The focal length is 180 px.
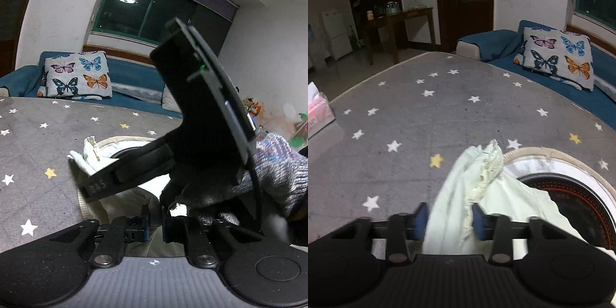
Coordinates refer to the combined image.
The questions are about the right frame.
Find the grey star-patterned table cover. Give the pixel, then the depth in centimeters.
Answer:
(407, 113), 31.4 centimeters

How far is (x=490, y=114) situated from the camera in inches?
12.21

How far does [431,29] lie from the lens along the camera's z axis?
2.147 metres

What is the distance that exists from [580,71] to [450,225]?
1.465m

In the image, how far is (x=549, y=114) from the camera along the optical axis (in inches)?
12.56

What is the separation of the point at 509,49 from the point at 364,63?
2426mm

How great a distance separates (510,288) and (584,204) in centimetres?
23.4

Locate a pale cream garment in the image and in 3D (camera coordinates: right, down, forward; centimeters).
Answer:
[472, 189], at (1.1, 3.4, 16.4)

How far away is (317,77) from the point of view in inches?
95.17

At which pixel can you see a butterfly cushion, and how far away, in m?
(558, 55), 1.055 m

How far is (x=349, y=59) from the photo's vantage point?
8.978 feet

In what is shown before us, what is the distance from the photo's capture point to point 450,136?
0.274 m

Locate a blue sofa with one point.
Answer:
(603, 94)

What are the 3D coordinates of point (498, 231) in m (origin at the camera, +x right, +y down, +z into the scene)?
(0.017, 0.035, 0.074)

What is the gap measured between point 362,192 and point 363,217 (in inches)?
1.51

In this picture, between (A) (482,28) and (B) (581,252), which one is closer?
(B) (581,252)

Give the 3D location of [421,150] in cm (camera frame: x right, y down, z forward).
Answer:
(-6.1, -0.6, 25.6)

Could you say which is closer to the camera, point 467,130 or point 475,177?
point 475,177

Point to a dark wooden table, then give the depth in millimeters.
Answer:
[391,23], 1609 millimeters

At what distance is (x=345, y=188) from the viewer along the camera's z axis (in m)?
0.212

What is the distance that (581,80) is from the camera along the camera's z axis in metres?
1.035

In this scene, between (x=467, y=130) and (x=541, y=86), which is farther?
(x=541, y=86)
